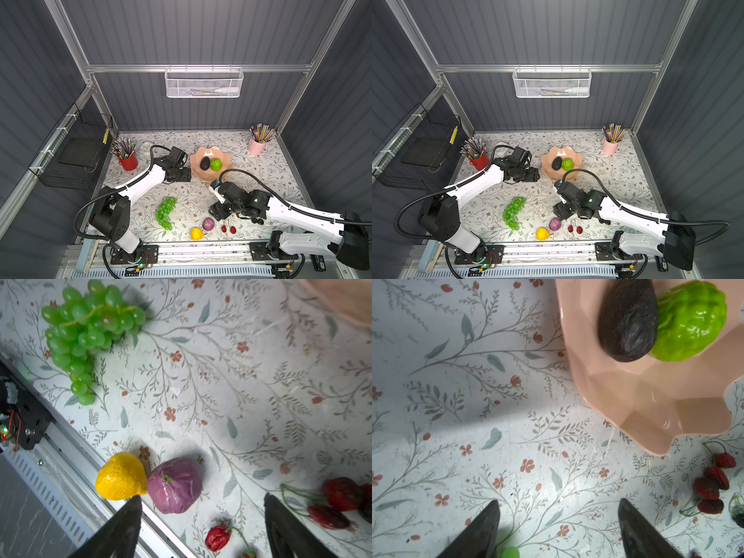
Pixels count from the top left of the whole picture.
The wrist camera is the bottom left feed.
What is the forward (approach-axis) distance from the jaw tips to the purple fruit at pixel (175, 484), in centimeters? ~4.7 centimeters
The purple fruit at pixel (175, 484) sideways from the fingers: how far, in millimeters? left 27 millimeters
